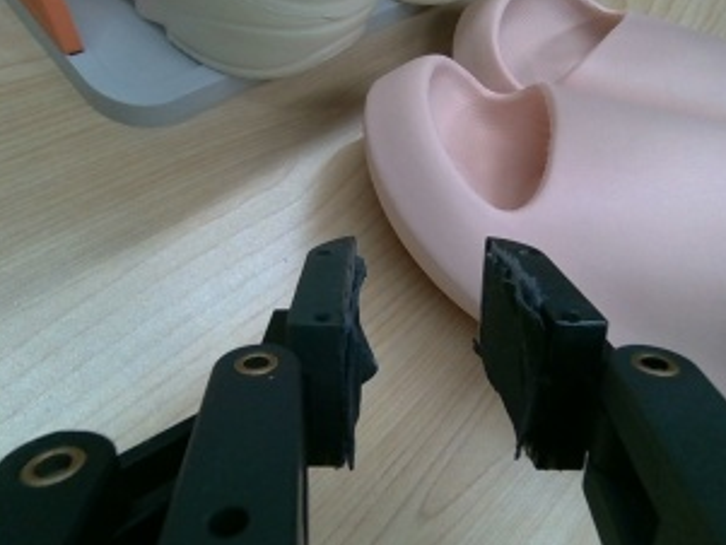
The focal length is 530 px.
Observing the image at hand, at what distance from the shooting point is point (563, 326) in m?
0.07

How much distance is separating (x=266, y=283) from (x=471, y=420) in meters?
0.09

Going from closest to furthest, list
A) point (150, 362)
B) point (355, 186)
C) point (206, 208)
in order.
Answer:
point (150, 362) → point (206, 208) → point (355, 186)

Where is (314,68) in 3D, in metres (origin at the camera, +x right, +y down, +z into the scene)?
(-0.021, -0.091, 0.234)

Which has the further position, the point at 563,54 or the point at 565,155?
the point at 563,54

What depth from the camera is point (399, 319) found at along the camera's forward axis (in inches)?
7.95

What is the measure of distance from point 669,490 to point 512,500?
14.9 centimetres

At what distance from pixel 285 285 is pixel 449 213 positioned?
0.210ft

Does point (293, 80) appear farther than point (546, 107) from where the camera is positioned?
Yes

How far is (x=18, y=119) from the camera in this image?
0.18 m

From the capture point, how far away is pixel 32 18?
7.38 inches

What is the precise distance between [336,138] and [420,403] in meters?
0.12

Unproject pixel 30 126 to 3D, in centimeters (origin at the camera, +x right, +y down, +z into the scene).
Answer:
(-11.5, -5.0, 18.1)

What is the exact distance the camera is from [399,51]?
0.26m

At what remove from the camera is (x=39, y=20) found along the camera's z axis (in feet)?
0.60

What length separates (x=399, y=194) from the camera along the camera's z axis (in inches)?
7.20

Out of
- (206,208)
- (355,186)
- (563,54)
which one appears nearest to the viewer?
(206,208)

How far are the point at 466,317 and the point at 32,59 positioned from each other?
0.621 feet

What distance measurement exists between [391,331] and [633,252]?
0.289 ft

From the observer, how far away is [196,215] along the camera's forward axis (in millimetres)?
189

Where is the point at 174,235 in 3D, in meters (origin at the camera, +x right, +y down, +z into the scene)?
(-0.066, -0.013, 0.184)

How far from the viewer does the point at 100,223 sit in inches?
6.95
